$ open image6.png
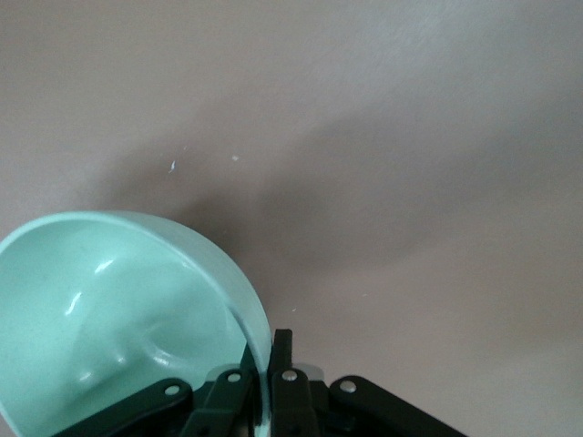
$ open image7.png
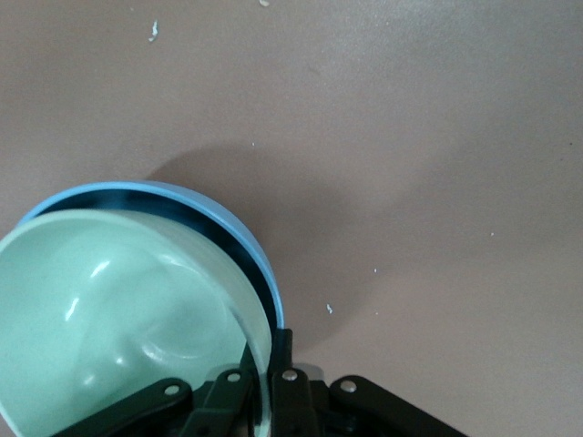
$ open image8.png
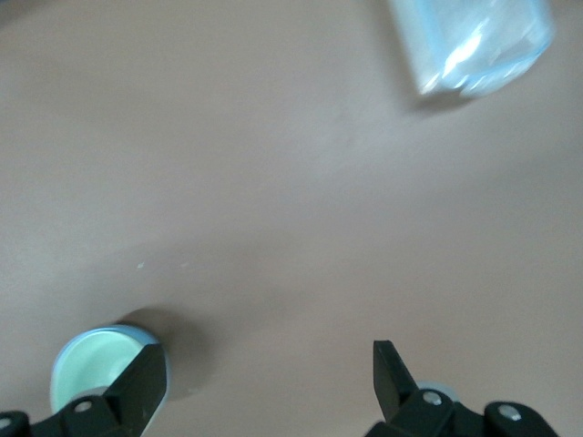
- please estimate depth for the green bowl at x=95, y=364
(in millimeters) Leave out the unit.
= 439
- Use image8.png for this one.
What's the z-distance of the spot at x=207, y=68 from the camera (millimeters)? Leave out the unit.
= 451
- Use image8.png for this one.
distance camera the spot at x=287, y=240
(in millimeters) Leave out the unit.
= 474
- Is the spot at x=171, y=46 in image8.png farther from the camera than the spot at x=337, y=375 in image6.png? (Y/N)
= Y
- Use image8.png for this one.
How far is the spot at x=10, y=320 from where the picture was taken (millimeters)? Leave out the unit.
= 469
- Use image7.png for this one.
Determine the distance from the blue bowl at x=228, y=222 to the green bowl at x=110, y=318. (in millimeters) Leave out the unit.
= 88
